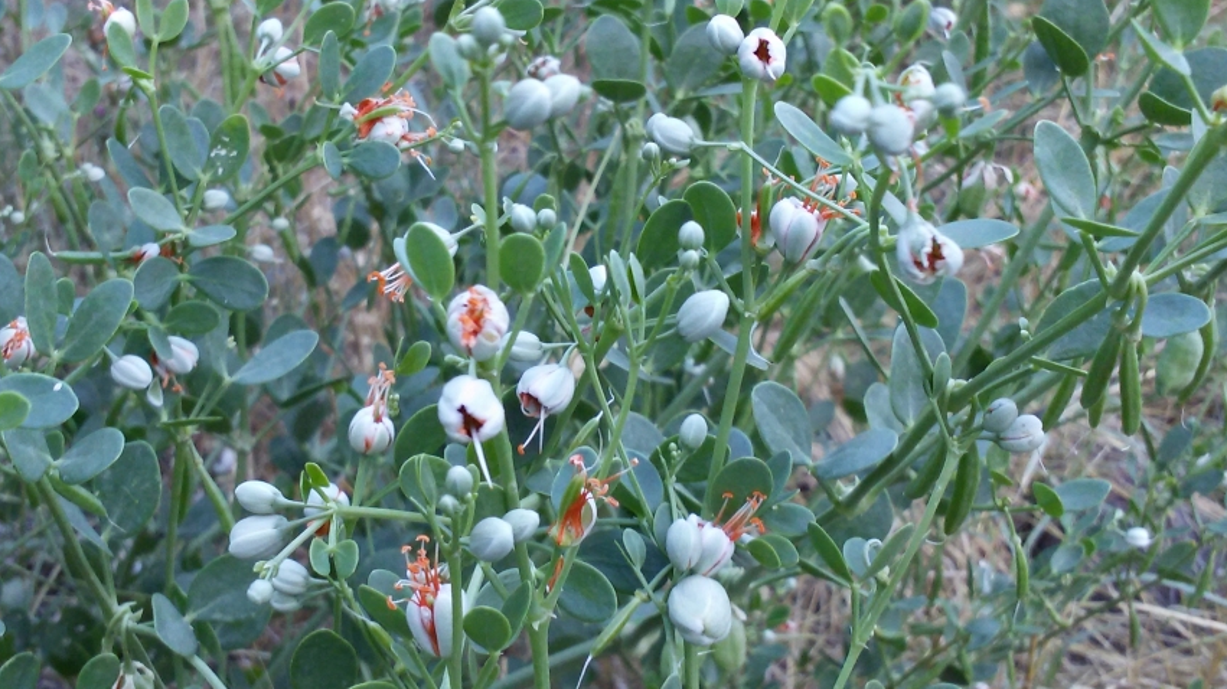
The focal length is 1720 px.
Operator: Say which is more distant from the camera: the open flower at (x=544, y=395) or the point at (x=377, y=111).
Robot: The point at (x=377, y=111).
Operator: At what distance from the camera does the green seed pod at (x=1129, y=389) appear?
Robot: 17.6 inches.
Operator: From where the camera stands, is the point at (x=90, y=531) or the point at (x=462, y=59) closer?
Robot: The point at (x=462, y=59).
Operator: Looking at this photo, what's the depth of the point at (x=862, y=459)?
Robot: 20.6 inches.
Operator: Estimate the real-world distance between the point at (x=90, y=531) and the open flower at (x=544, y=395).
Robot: 7.1 inches.
